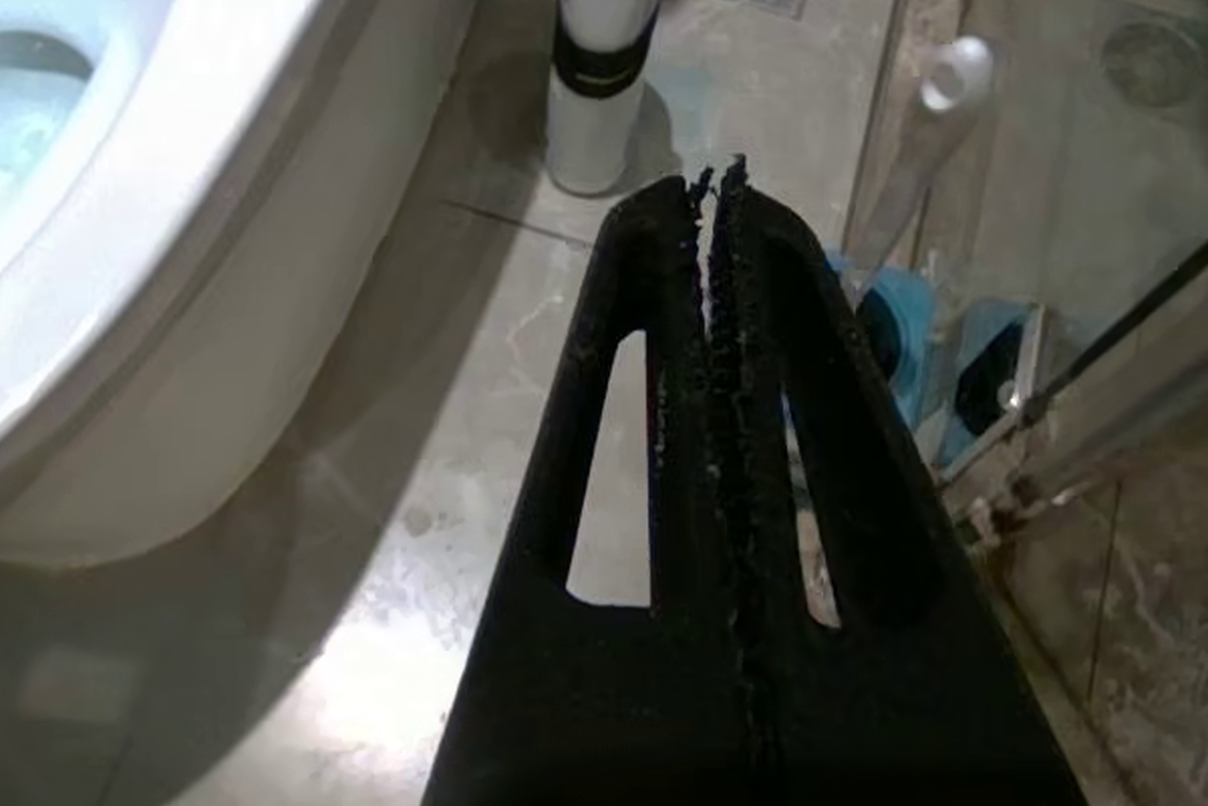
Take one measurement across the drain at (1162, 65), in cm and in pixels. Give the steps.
True size ≈ 7.9 cm
Edge pixels: (1102, 65), (1202, 65)
Size in the image = 1202 − 1102 = 100 px
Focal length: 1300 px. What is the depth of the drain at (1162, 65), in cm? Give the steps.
Distance from the camera = focal length × true size / size in the image = 1300 × 7.9 / 100 = 102.7 cm
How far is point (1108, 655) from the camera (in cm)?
78.9
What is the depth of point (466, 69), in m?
0.954
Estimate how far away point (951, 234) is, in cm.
86.8
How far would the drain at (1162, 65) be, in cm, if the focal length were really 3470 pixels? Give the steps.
Distance from the camera = focal length × true size / size in the image = 3470 × 7.9 / 100 = 274.1 cm
